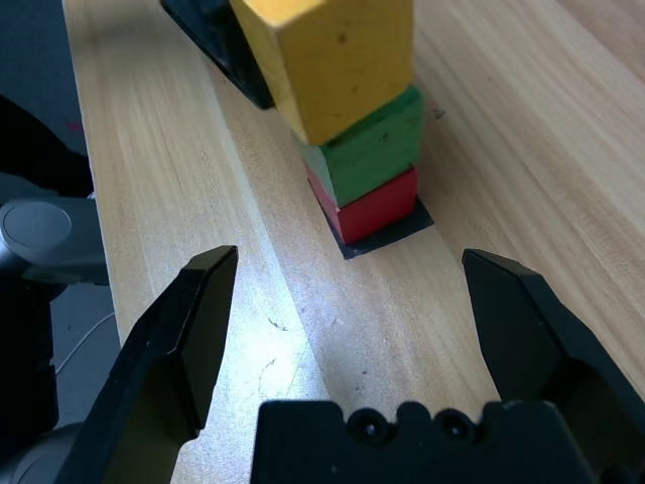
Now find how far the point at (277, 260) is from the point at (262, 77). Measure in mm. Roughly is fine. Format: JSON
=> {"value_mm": 100}
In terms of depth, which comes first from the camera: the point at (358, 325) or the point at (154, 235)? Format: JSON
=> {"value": "point at (358, 325)"}
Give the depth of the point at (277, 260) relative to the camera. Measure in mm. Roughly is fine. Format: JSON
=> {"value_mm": 206}
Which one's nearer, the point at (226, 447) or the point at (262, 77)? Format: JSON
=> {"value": "point at (262, 77)"}
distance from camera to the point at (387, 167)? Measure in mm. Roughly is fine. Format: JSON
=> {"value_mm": 165}
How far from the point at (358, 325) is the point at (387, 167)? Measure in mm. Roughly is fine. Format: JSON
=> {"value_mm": 73}
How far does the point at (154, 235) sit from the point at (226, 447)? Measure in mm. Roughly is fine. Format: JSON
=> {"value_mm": 120}
